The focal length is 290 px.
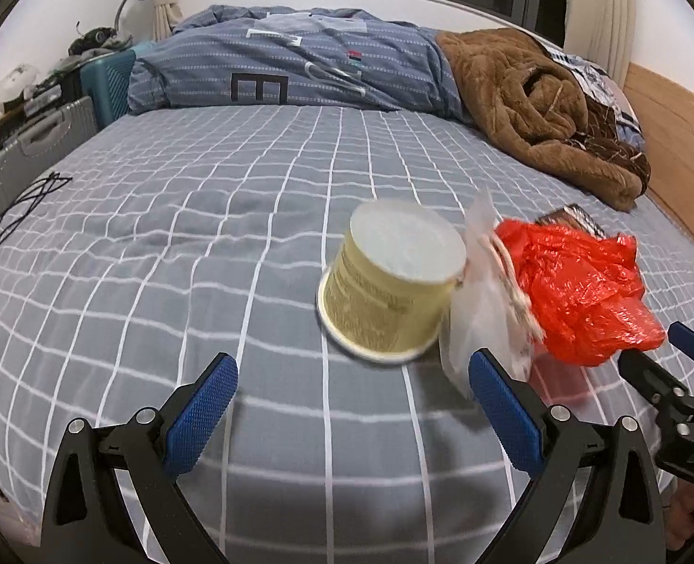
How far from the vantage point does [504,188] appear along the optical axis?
37.3 cm

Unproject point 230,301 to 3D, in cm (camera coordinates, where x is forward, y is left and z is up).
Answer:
(17.9, 7.7, -1.3)

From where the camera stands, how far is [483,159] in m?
0.477

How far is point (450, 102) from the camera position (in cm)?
63.5

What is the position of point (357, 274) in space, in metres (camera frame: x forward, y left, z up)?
(0.140, -0.005, 0.004)

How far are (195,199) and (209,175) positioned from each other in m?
0.061

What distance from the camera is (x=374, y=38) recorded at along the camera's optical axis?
55.5 cm

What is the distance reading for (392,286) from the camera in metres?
0.133

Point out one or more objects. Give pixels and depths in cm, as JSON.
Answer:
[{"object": "tipped cup", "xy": [392, 288], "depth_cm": 13.3}]

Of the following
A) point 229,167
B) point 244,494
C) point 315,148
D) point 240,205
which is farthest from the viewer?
point 315,148

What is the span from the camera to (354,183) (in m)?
0.317

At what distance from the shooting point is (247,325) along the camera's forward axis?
0.167m

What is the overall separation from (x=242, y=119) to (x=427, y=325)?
0.579 meters

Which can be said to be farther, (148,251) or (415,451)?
(148,251)

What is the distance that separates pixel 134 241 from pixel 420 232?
250 mm

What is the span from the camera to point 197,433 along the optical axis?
7.3cm

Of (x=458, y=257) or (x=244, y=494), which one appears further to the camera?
(x=458, y=257)

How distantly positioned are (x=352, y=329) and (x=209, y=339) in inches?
3.40
